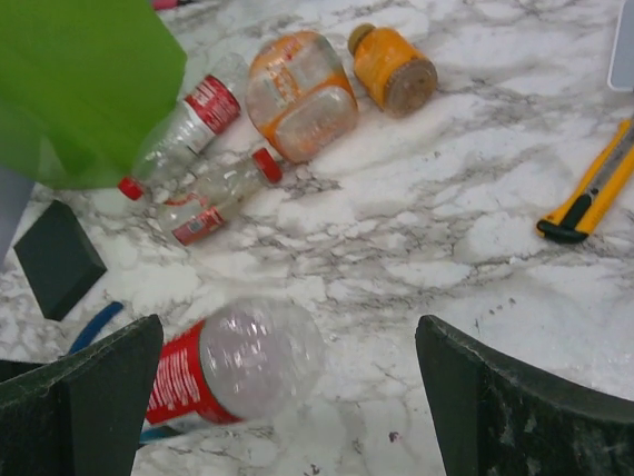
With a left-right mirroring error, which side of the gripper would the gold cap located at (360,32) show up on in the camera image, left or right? Left
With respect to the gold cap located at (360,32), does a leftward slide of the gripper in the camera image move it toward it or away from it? Away from it
